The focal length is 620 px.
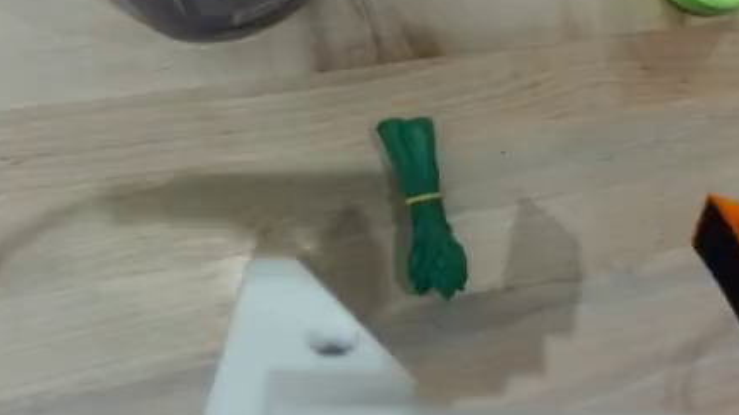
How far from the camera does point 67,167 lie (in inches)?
12.60

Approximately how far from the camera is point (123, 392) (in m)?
0.321

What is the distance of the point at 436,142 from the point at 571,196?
88mm

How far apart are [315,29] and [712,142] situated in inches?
10.09

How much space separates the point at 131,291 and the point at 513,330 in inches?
8.12

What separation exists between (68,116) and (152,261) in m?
0.083

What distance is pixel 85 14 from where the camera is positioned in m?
0.324

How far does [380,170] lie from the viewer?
0.345 m

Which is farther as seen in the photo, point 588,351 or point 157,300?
point 588,351

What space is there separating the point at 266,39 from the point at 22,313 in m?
0.182

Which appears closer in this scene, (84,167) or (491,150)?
(84,167)

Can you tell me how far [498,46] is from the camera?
1.176ft

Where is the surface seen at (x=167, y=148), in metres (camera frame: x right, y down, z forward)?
(-0.103, -0.030, 0.328)

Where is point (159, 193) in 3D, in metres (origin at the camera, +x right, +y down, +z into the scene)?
(-0.107, -0.008, 0.326)

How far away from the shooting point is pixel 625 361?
1.194ft

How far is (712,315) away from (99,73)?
379 millimetres

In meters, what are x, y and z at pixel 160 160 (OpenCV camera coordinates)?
(-0.106, -0.024, 0.327)

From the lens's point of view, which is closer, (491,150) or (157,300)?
(157,300)

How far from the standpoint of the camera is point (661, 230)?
1.217ft

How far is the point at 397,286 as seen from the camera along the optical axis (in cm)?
34.4

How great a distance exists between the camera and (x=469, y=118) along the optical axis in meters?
0.354
